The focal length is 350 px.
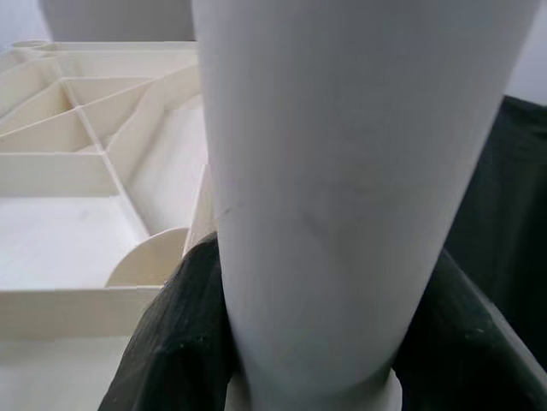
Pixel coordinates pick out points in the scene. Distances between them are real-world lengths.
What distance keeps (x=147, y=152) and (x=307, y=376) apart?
0.937 ft

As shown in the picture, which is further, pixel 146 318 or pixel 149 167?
pixel 149 167

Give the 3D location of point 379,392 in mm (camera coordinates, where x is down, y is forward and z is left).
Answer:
(35, 62, -19)

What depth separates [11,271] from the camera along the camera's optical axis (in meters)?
0.191

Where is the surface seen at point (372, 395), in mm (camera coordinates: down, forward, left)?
(35, 62, -18)

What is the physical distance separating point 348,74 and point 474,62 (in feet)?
0.058

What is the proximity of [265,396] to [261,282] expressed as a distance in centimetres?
2.4

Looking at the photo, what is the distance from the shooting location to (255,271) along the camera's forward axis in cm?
5.3

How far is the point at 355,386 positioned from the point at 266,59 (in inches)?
2.15

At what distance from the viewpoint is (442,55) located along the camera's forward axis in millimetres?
45

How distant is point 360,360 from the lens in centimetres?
5.6

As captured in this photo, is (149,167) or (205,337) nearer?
(205,337)

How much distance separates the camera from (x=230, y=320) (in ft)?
0.197

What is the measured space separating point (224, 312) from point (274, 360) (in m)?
0.012

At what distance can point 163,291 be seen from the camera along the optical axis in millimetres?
63

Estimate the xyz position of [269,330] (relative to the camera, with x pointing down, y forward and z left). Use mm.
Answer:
(21, 56, 1)

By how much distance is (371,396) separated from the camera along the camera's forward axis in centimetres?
6.2

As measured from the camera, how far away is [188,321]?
5.6 cm

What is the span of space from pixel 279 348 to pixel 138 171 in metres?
0.254

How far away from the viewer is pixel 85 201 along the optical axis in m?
0.248

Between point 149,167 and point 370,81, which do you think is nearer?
point 370,81
